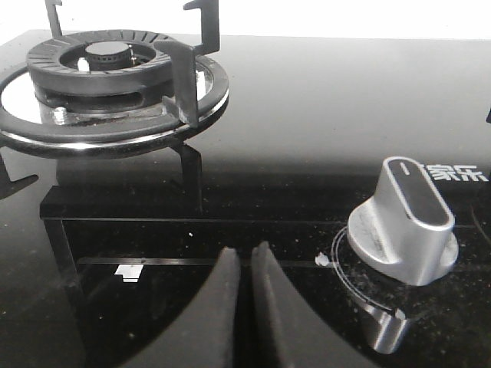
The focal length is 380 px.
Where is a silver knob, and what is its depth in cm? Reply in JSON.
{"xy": [403, 222], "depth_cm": 14.1}
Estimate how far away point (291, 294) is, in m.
0.080
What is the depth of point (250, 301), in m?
0.096
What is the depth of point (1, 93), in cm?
29.8
